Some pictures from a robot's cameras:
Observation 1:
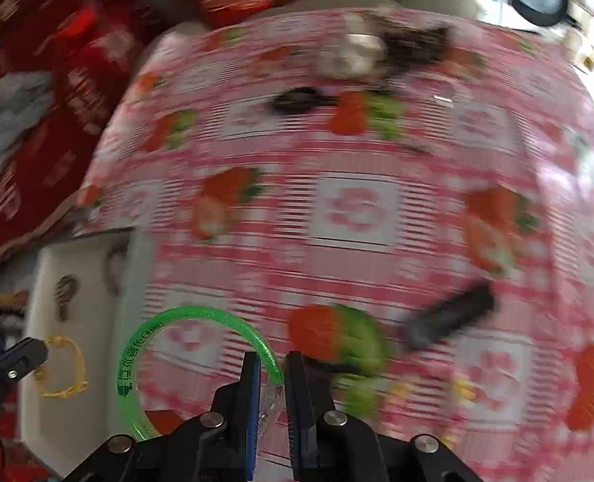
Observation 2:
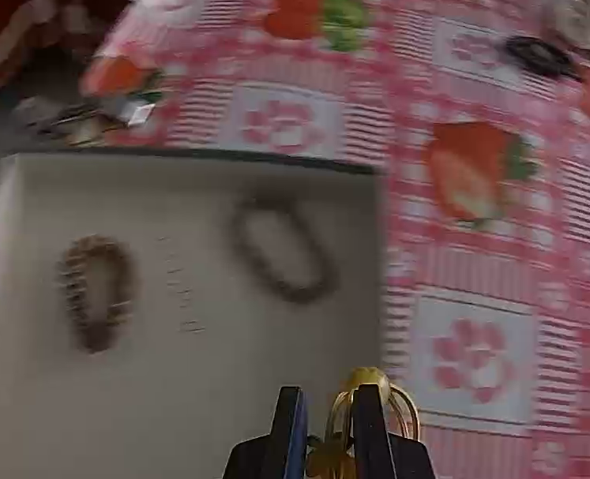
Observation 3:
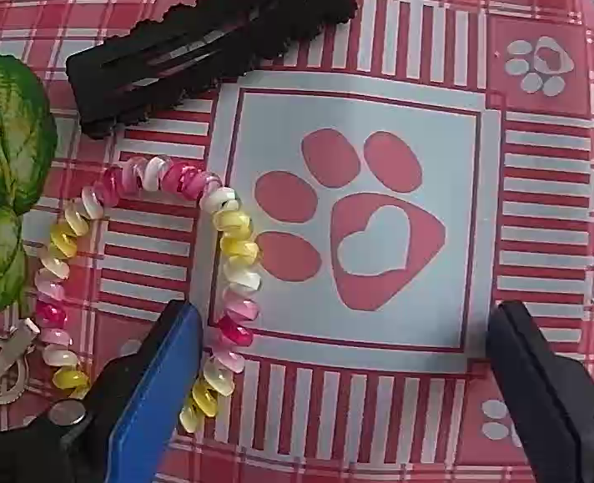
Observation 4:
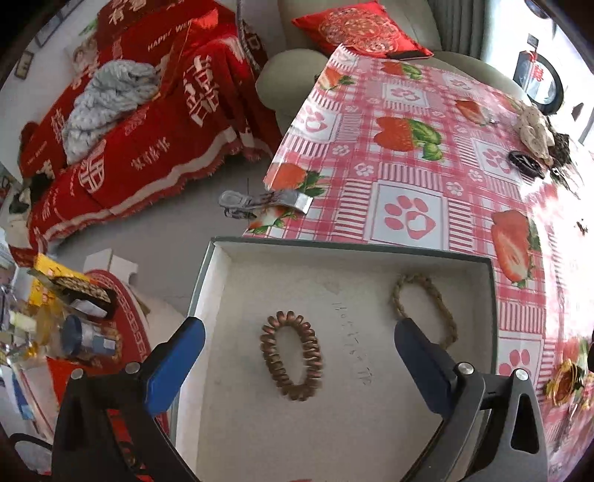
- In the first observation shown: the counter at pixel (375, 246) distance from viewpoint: 23.3 centimeters
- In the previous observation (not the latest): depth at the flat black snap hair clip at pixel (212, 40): 12.8 centimeters
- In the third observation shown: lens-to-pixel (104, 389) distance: 8.5 centimeters
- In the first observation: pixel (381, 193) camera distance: 25.1 centimeters
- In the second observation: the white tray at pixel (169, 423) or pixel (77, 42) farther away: pixel (77, 42)
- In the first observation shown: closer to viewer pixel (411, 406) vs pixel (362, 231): pixel (411, 406)
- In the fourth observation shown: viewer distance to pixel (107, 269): 73.0 centimeters
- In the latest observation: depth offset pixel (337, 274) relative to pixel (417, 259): 2.6 centimeters
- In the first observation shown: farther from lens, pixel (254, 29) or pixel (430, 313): pixel (254, 29)
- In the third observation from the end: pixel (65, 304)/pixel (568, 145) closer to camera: pixel (65, 304)
